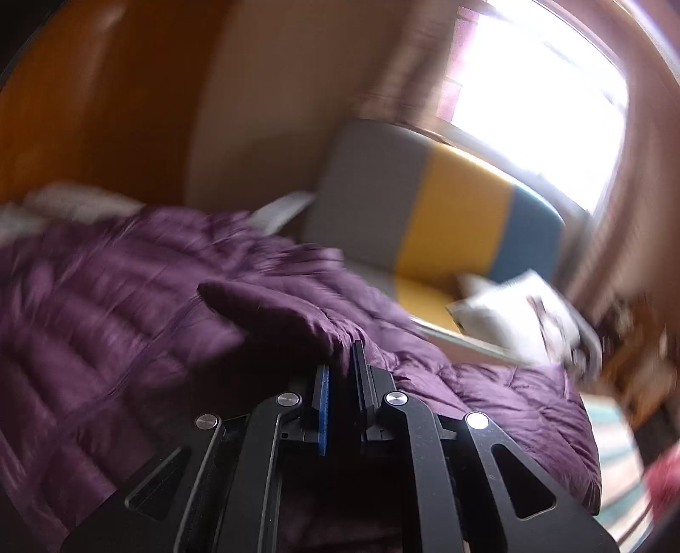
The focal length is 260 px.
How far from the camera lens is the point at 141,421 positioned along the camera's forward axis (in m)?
0.111

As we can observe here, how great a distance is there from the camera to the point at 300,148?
3.924ft

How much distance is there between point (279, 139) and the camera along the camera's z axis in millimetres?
1194

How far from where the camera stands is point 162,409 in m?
0.122

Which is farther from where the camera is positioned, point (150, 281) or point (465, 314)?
point (465, 314)

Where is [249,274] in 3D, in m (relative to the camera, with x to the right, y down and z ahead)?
(-0.100, -0.010, 0.282)

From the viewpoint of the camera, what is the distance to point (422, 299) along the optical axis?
2.788ft

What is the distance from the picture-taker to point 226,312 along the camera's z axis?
12.5 centimetres

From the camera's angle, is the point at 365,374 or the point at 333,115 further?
the point at 333,115

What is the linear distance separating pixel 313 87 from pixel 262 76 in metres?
0.313

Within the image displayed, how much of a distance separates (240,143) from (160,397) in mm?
1462

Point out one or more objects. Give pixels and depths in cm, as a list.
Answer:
- white cushion (510, 315): 59.4 cm

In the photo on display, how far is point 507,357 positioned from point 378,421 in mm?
376

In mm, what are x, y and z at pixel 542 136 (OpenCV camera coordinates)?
(1131, -817, 954)

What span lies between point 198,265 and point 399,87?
110.1 centimetres

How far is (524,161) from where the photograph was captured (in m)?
1.054

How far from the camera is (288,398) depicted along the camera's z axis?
78 millimetres

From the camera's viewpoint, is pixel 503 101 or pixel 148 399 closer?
pixel 148 399
